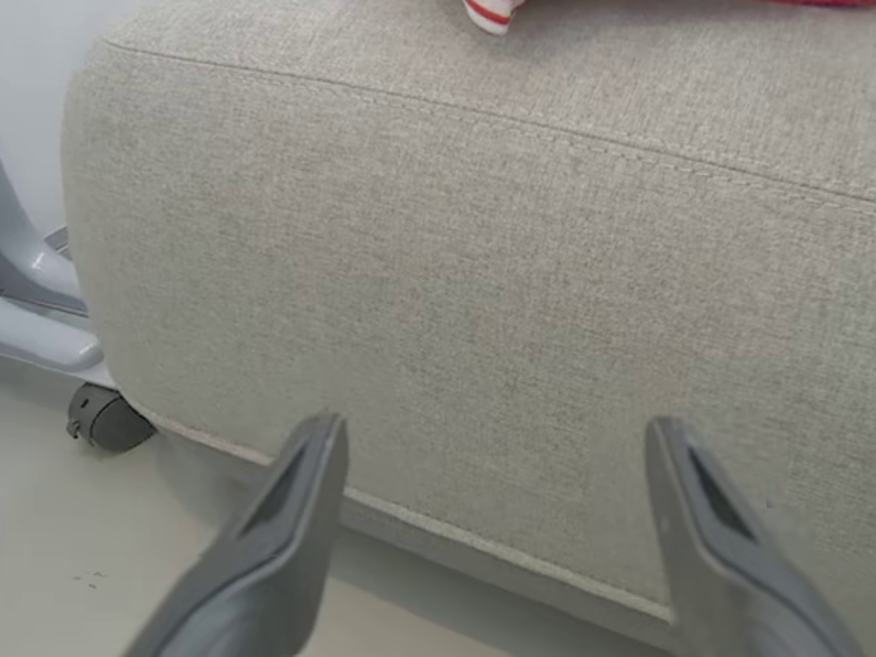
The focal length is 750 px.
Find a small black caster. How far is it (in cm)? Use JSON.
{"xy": [105, 420], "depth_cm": 56.5}
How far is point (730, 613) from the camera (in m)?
0.077
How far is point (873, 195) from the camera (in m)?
0.251
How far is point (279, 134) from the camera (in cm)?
31.5
